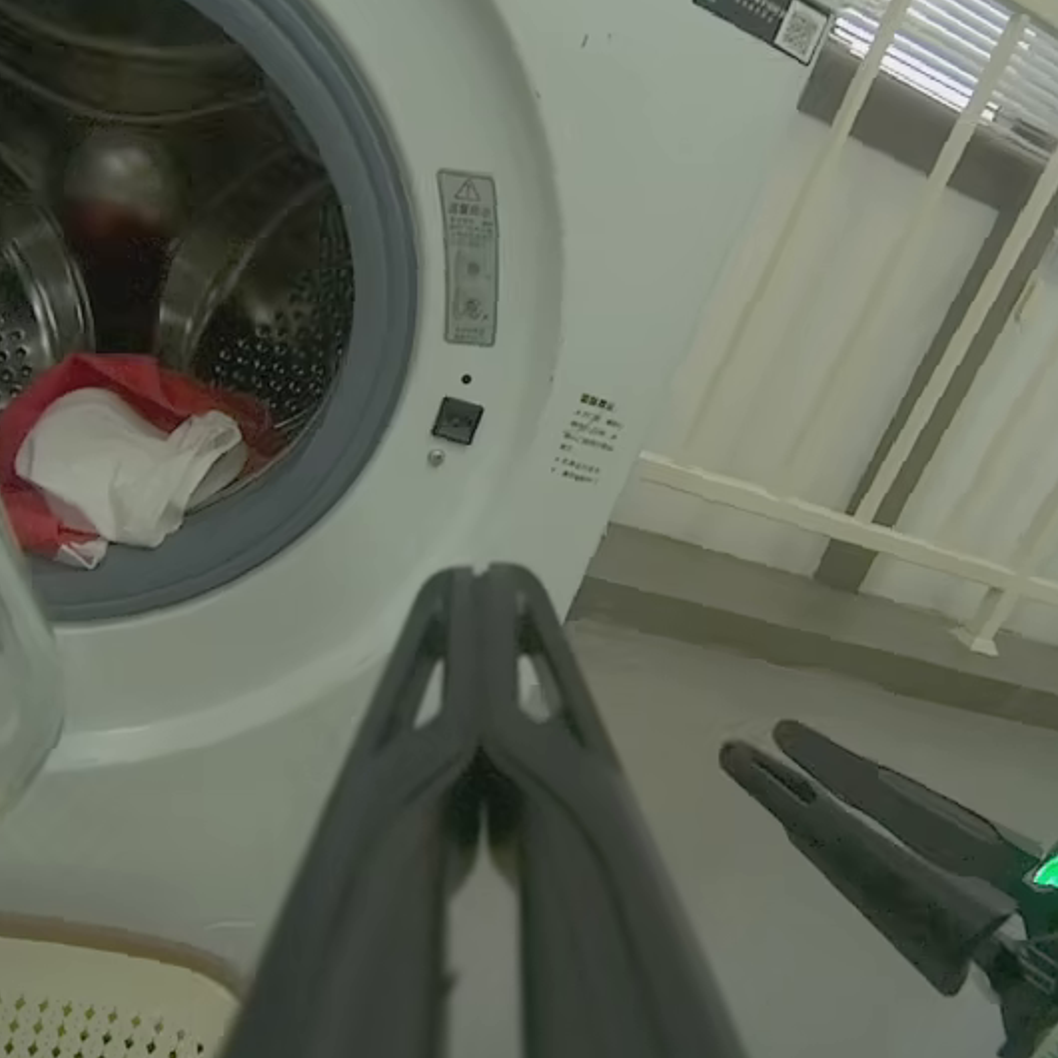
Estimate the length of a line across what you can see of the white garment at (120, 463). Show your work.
Real span: about 10.5 cm
Edge pixels: (49, 502), (218, 412)
Span in pixels = sqrt((218 - 49)^2 + (502 - 412)^2) = 191 px
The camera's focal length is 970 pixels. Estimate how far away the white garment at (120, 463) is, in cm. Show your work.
Depth = focal length * real span / span in pixels = 970 * 10.5 / 191 = 53.3 cm
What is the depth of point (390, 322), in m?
0.466
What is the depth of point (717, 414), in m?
1.662
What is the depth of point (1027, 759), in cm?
163.1
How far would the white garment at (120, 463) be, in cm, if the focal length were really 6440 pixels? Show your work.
Depth = focal length * real span / span in pixels = 6440 * 10.5 / 191 = 354.0 cm
